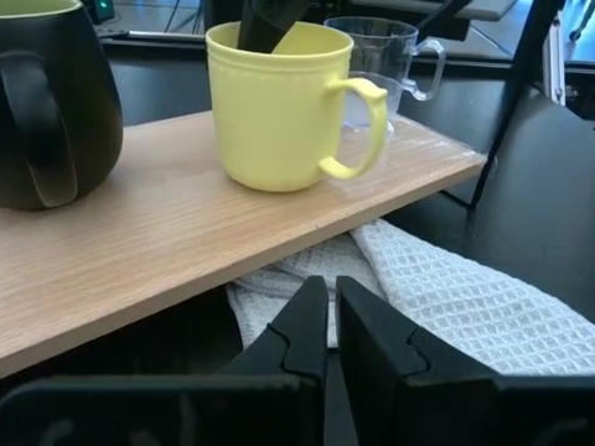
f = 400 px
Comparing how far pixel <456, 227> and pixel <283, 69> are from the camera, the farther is pixel <456, 227>.
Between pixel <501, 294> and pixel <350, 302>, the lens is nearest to pixel <350, 302>.
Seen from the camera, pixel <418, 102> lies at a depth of 21.5 inches.
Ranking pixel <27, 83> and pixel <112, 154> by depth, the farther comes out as pixel <112, 154>.
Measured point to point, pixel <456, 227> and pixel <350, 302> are 10.3 inches apart.
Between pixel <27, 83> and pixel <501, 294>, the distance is 10.5 inches.
